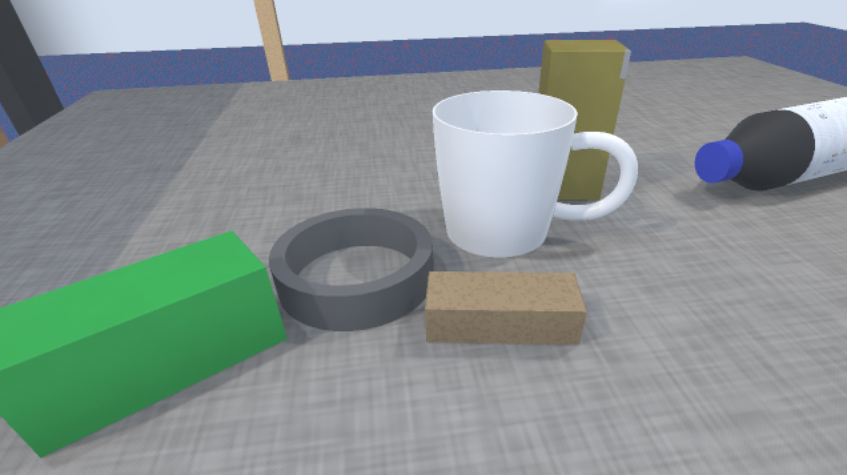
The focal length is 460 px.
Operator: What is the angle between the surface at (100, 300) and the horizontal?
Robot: 0°
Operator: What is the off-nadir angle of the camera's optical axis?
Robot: 59°
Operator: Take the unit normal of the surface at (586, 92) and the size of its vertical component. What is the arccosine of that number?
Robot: 90°
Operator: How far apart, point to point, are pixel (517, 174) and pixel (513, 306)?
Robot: 8.1 cm
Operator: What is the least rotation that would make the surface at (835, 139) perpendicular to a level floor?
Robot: 27°
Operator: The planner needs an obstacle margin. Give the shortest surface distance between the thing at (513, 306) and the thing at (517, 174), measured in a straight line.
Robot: 4.5 cm
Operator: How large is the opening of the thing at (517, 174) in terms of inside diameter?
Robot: 8.4 cm
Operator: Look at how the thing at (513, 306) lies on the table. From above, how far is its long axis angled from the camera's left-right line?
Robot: 4°
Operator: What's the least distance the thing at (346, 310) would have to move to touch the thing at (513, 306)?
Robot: 0.5 cm
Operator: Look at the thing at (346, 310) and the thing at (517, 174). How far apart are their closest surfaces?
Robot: 2.2 cm
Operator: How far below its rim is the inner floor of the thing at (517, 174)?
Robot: 8.1 cm
